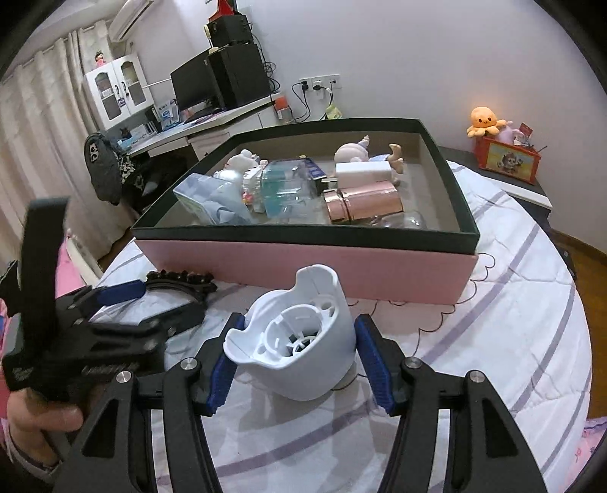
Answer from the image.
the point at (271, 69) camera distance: 1.059 meters
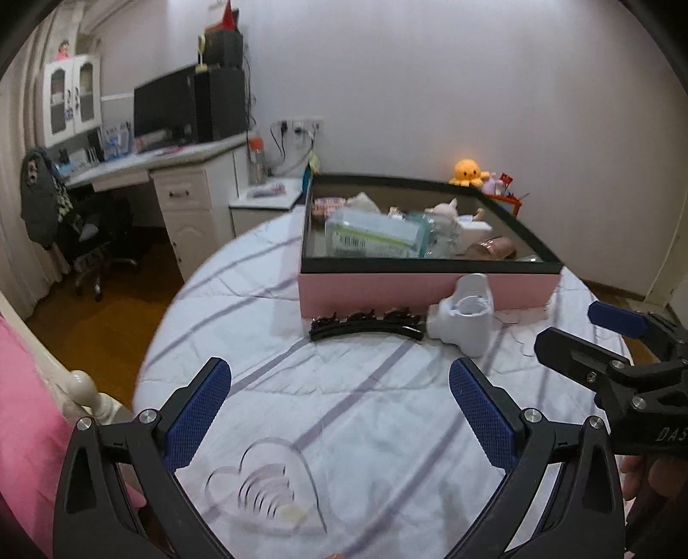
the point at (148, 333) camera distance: 1.042 meters
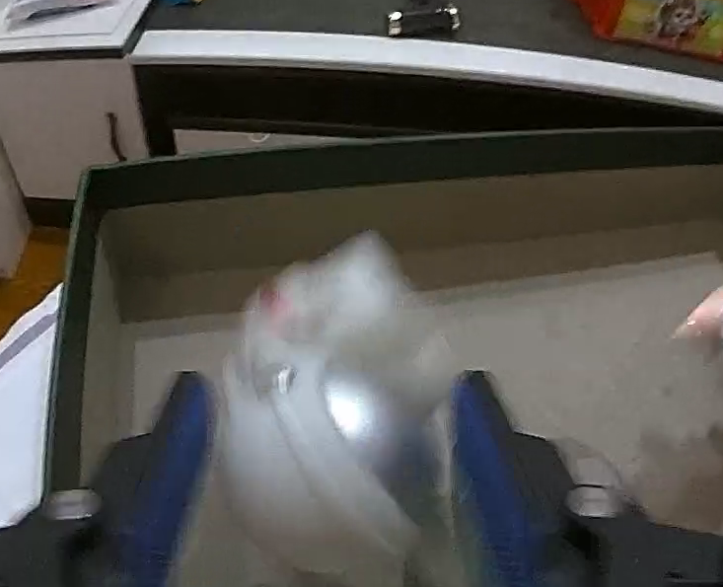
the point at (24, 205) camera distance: 1.088 meters
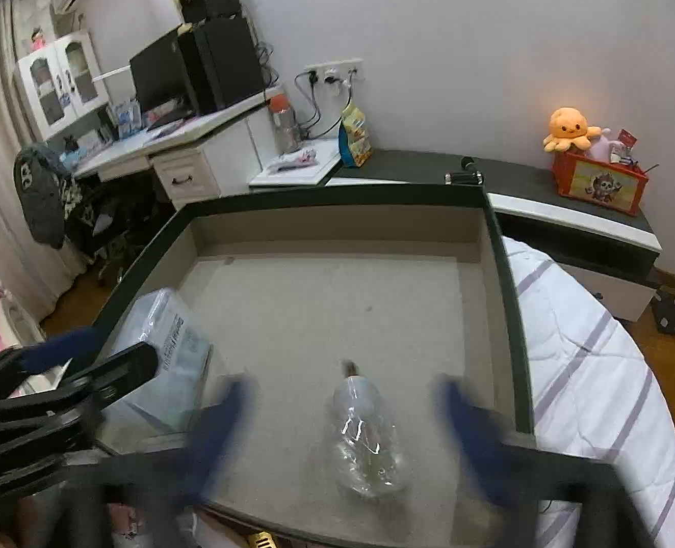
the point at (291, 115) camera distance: 1.197 meters
